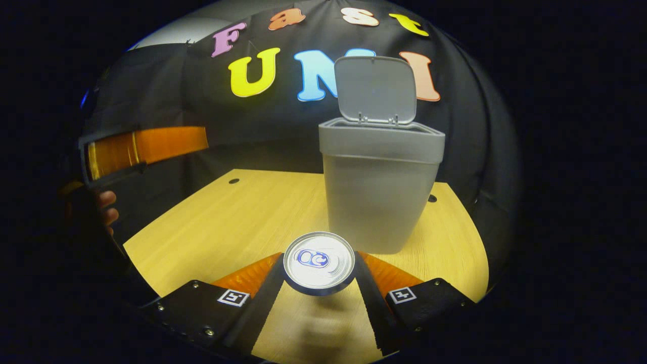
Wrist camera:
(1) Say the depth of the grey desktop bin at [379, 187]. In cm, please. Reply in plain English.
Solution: The camera sees the grey desktop bin at [379, 187] at a depth of 22.4 cm.
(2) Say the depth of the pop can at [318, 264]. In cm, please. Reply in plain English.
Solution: The camera sees the pop can at [318, 264] at a depth of 12.4 cm.
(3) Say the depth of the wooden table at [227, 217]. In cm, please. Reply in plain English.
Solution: The camera sees the wooden table at [227, 217] at a depth of 41.2 cm.
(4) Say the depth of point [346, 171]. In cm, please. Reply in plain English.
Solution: The camera sees point [346, 171] at a depth of 22.9 cm.
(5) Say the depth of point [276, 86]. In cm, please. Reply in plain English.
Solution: The camera sees point [276, 86] at a depth of 53.2 cm.
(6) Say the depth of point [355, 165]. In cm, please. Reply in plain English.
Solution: The camera sees point [355, 165] at a depth of 22.0 cm.
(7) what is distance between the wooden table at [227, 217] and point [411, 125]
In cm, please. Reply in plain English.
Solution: From the wooden table at [227, 217] to point [411, 125] it is 57.0 cm.
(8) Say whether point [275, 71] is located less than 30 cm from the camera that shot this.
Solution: No.
